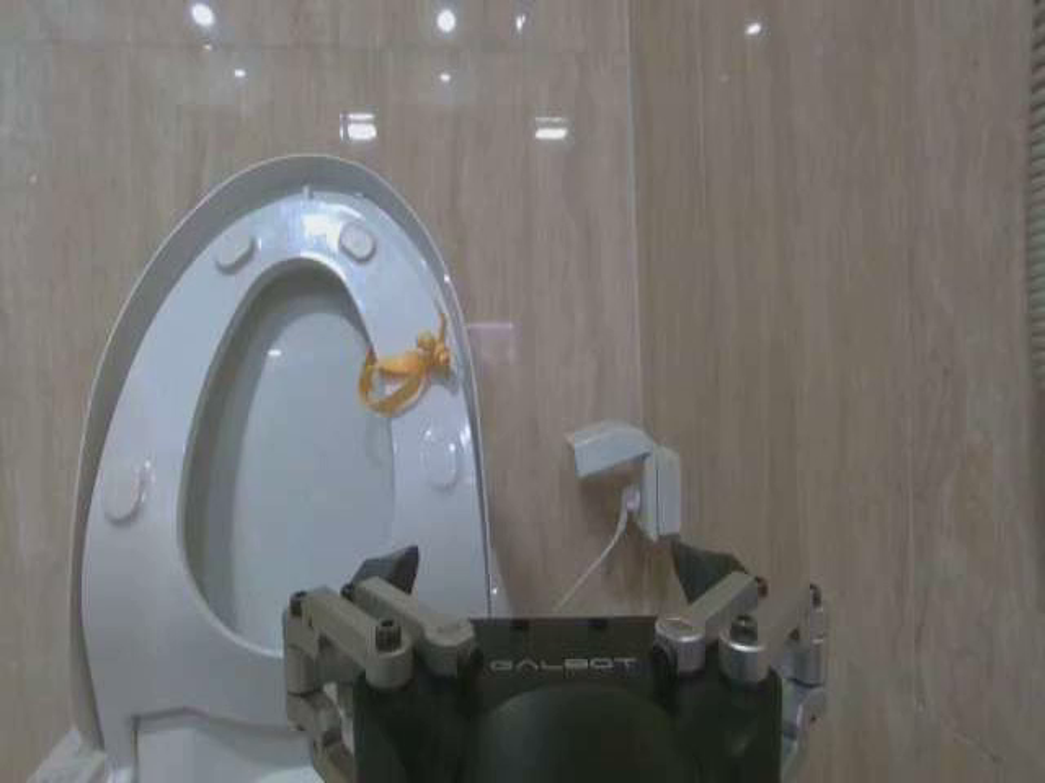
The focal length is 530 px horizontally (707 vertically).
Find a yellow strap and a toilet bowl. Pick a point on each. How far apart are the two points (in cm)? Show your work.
Yellow strap: pixel (412, 366), depth ≈ 52.4 cm
Toilet bowl: pixel (240, 482), depth ≈ 54.4 cm
Gap in the image plane ≈ 20.5 cm
Depth gap = 54.4 − 52.4 = 2.0 cm
Total distance = √(gap in the image plane² + depth gap²) = √(20.5² + 2.0²) = 20.6 cm
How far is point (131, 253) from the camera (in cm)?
76.0
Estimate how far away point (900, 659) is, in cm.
35.8
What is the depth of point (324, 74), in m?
0.818
